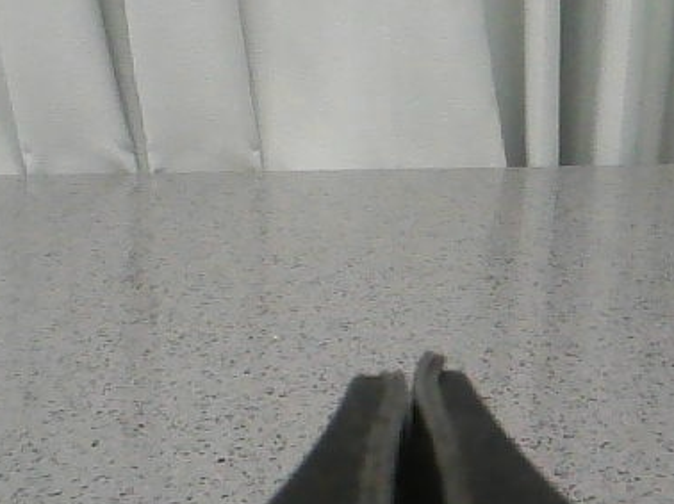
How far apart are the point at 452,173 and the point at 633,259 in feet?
0.705

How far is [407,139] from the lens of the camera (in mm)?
686

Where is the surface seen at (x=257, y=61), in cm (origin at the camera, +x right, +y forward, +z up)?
(-6.1, 68.1, 14.8)

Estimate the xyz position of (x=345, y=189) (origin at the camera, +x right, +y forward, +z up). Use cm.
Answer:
(0.6, 63.6, 4.5)

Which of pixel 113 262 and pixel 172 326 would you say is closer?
pixel 172 326

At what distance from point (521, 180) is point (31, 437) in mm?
424

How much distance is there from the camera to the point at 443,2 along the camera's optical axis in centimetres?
64.6

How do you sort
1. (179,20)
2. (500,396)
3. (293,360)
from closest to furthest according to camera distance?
(500,396), (293,360), (179,20)

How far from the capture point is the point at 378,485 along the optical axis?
0.088 m

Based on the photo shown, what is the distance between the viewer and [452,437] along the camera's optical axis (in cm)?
9.8

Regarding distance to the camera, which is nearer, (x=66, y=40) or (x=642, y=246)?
(x=642, y=246)

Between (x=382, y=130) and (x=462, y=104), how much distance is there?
0.066 m

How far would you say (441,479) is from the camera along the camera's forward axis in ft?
0.295

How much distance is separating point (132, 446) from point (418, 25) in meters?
0.431

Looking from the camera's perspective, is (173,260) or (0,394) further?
(173,260)

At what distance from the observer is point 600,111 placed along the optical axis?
2.291 feet

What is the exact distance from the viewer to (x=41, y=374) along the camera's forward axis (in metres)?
0.376

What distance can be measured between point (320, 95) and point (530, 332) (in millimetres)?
342

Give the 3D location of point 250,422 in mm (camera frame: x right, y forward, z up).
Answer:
(-32, 331, -64)

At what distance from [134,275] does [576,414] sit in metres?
0.260

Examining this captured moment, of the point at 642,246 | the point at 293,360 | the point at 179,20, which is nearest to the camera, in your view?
the point at 293,360

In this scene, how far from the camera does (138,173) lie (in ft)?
2.287

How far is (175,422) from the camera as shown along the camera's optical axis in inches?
13.14
